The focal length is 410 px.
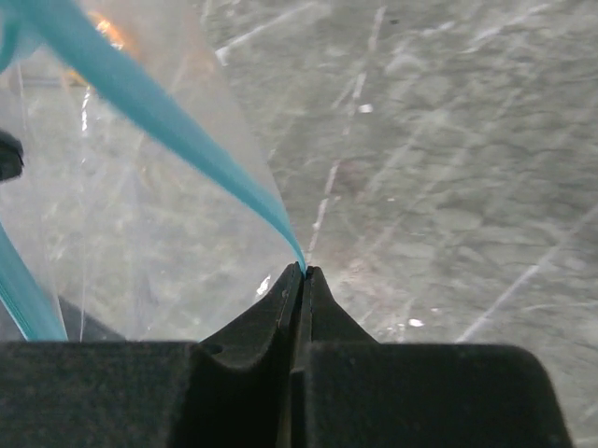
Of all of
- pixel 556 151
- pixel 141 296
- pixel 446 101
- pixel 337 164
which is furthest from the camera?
pixel 141 296

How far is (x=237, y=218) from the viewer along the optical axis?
31.2 cm

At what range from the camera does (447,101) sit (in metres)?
0.24

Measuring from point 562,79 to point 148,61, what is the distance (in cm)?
29.5

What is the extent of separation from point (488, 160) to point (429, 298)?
9.2 centimetres

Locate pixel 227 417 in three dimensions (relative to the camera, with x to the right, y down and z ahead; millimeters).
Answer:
(-8, 22, 46)

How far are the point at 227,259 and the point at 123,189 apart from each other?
12.0 centimetres

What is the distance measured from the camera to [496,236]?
0.23 metres

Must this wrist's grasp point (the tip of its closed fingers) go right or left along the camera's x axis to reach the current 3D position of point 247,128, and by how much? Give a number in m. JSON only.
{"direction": "left", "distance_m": 0.039}

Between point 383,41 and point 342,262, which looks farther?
point 342,262

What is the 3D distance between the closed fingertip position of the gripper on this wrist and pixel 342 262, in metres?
0.13

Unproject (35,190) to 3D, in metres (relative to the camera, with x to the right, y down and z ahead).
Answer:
(-0.261, -0.033, 0.414)

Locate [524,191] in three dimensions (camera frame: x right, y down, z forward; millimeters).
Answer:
(129, -18, 223)

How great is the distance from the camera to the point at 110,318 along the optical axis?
0.39 metres

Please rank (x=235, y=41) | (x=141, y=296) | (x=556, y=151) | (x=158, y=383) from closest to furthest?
(x=158, y=383) < (x=556, y=151) < (x=235, y=41) < (x=141, y=296)

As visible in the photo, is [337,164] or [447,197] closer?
[447,197]

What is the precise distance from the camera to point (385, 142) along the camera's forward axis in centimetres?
25.5

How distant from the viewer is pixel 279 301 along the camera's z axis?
0.10 meters

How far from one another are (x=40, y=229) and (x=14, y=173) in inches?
11.83

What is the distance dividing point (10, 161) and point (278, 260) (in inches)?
7.07

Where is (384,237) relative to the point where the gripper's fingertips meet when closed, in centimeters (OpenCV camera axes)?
(5.4, -0.9, 11.4)

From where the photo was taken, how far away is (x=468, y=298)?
24.4 centimetres

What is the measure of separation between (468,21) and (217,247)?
0.763 ft

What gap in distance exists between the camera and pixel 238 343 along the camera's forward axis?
0.08m

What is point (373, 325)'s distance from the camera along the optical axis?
274mm

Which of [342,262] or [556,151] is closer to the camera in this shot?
[556,151]

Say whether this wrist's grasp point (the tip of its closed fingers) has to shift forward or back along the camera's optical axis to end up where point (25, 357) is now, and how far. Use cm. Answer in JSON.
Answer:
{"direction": "back", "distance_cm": 11.5}
